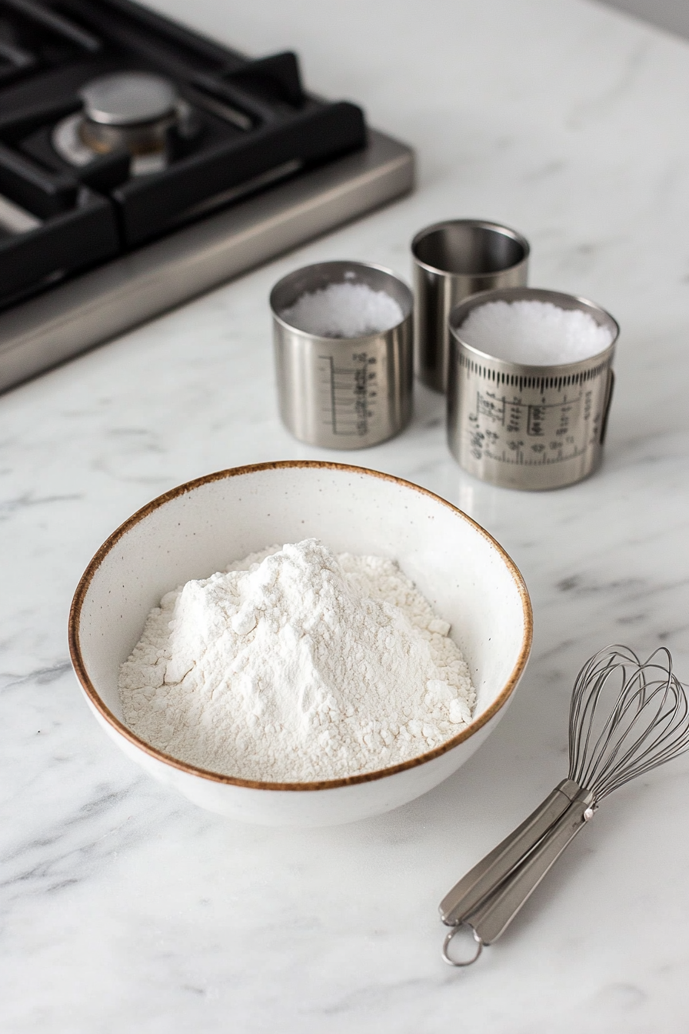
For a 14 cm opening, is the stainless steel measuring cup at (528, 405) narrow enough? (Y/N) Y.
